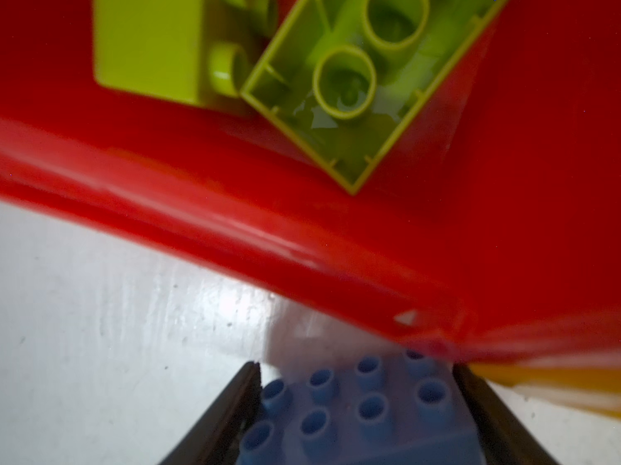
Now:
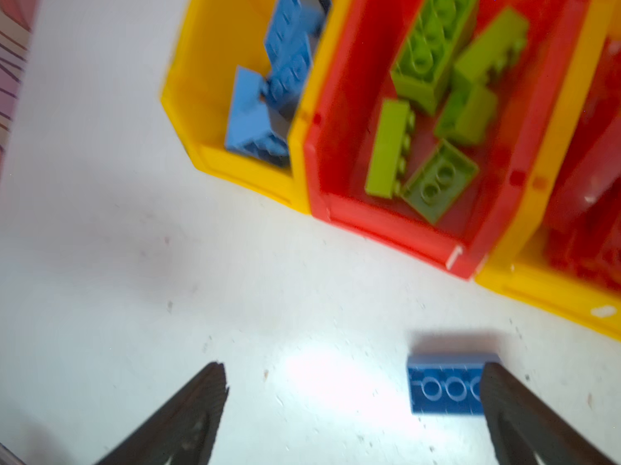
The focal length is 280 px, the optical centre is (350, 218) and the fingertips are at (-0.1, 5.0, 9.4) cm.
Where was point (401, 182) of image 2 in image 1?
[252, 53]
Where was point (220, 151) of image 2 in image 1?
out of view
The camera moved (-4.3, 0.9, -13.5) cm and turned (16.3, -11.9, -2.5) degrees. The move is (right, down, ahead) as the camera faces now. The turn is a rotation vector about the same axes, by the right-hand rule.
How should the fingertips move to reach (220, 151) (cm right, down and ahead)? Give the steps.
In image 1: out of view, so can't triangulate
Depth: about 22.7 cm
Right of the camera: about -10.5 cm
Down from the camera: about -5.1 cm
Offset = (right, down, depth) - fingertips = (-10.5, -5.1, 22.7) - (-0.1, 5.0, 9.4) = (-10.4, -10.1, 13.3) cm
Would closing now pinch that exact spot? no
